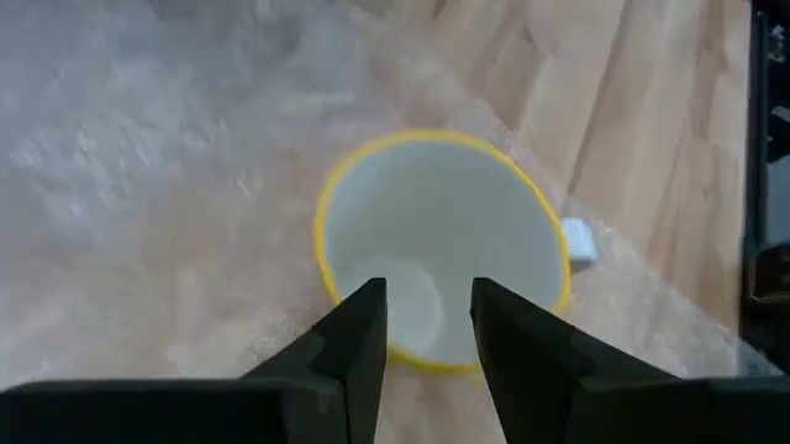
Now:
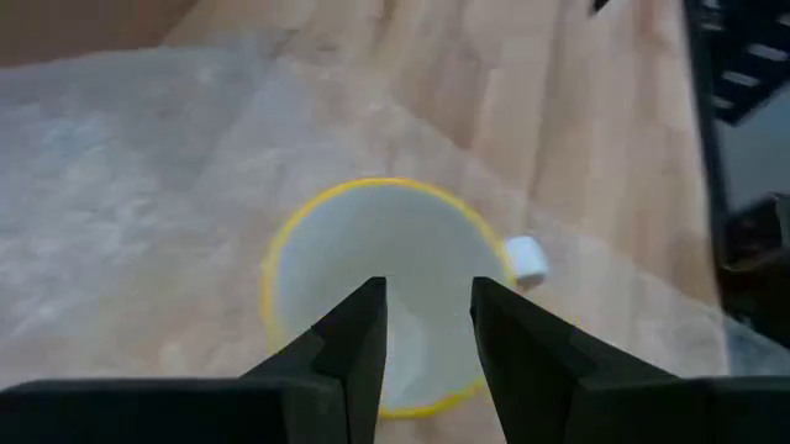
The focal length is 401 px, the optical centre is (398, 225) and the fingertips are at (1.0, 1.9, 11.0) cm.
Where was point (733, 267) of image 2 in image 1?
[760, 298]
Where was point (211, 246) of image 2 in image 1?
[248, 178]
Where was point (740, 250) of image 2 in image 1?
[773, 283]
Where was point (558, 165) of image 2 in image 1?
[601, 165]
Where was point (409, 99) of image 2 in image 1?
[462, 70]
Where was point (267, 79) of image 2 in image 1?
[323, 24]
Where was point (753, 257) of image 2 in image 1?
[786, 291]
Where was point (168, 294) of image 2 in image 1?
[201, 219]
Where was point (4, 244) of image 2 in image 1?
[42, 135]
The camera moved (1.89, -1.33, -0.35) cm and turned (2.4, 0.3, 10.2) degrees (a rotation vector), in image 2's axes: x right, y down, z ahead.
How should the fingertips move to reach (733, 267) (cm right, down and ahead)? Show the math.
Same point in image 1: (760, 298)
Lens distortion: small
With the camera's turn undone = (760, 298) rotated by (-2.4, -0.3, -10.2) degrees = (767, 250)
Shift in x = 767 - 733 = 34 px
Pixels from centre = 767 - 398 = 369 px
Depth = (focal length * move right - pixels from centre * move ahead) / shift = (401 * 1.89 - 369 * (-0.35)) / 34 = (757.89 - (-129.15)) / 34 = 887.04 / 34 = 26.1 cm
Right of the camera: about 22.1 cm
Down from the camera: about 2.7 cm
From the fingertips = (right, down, depth) - fingertips = (22.1, 2.7, 26.1) - (1.0, 1.9, 11.0) = (21.1, 0.8, 15.1) cm
Would the fingertips close on that exact spot? no
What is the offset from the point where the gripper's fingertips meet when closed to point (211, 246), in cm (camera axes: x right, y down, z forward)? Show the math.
Same point in image 1: (248, 178)
Lens distortion: small
With the camera's turn undone = (248, 178) rotated by (-2.4, -0.3, -10.2) degrees = (242, 222)
Shift in x = 242 - 211 = 31 px
Pixels from centre = 242 - 398 = -156 px
Depth = (focal length * move right - pixels from centre * move ahead) / shift = (401 * 1.89 - (-156) * (-0.35)) / 31 = (757.89 - 54.6) / 31 = 703.29 / 31 = 22.7 cm
Right of the camera = (x - centre x) * depth / focal length = (211 - 398) * 22.7 / 401 = -10.6 cm
Down from the camera = (y - centre y) * depth / focal length = (246 - 225) * 22.7 / 401 = 1.2 cm
From the fingertips = (right, down, depth) - fingertips = (-10.6, 1.2, 22.7) - (1.0, 1.9, 11.0) = (-11.6, -0.7, 11.7) cm
Would the fingertips close on that exact spot? no
